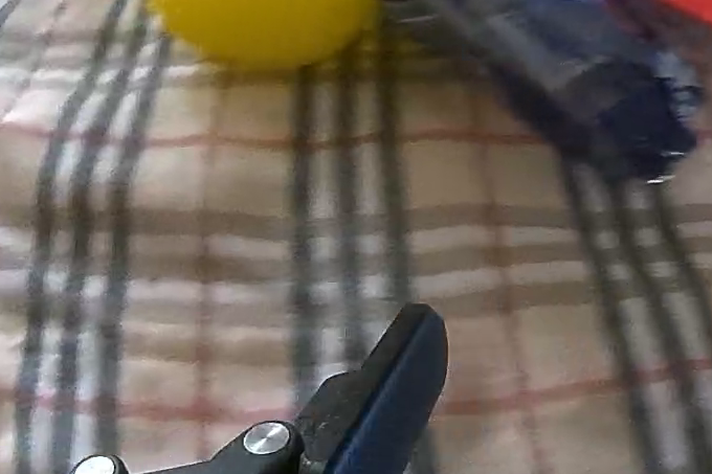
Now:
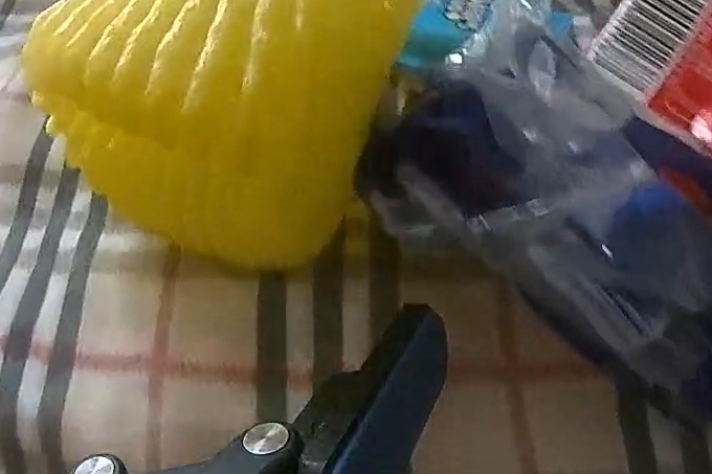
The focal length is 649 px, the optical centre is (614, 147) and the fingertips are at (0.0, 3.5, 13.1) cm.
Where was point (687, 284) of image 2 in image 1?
[594, 42]
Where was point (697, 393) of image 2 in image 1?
[613, 129]
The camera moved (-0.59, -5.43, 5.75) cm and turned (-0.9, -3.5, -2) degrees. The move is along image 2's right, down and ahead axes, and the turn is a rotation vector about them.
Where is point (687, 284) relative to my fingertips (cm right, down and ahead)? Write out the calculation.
Match in image 1: (594, 42)
Lens distortion: small
Corrected for the turn = (594, 42) rotated by (0.9, 3.5, 2) degrees = (638, 32)
Shift in y = 32 - 284 = -252 px
Pixels from centre = 32 - 147 = -115 px
Depth = (focal length × move down - pixels from centre × move ahead) / shift = (649 × (-5.43) - (-115) × 5.75) / (-252) = (-3524.07 - (-661.25)) / (-252) = -2862.82 / (-252) = 11.4 cm
Right of the camera = (x - centre x) × depth / focal length = (687 - 614) × 11.4 / 649 = 1.3 cm
Down from the camera = (y - centre y) × depth / focal length = (284 - 147) × 11.4 / 649 = 2.4 cm
Offset = (right, down, depth) - fingertips = (1.3, 2.4, 11.4) - (0.0, 3.5, 13.1) = (1.3, -1.1, -1.7) cm
Is that point where the fingertips would close? maybe
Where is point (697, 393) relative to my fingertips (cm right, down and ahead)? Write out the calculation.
Match in image 1: (613, 129)
Lens distortion: large, but it mostly cancels out here
Corrected for the turn = (613, 129) rotated by (0.9, 3.5, 2) degrees = (654, 119)
Shift in y = 119 - 393 = -274 px
Pixels from centre = 119 - 147 = -28 px
Depth = (focal length × move down - pixels from centre × move ahead) / shift = (649 × (-5.43) - (-28) × 5.75) / (-274) = (-3524.07 - (-161)) / (-274) = -3363.07 / (-274) = 12.3 cm
Right of the camera ≈ 1.7 cm
Down from the camera ≈ 5.0 cm
Offset = (right, down, depth) - fingertips = (1.7, 5.0, 12.3) - (0.0, 3.5, 13.1) = (1.7, 1.5, -0.8) cm
Is that point where the fingertips would close? maybe
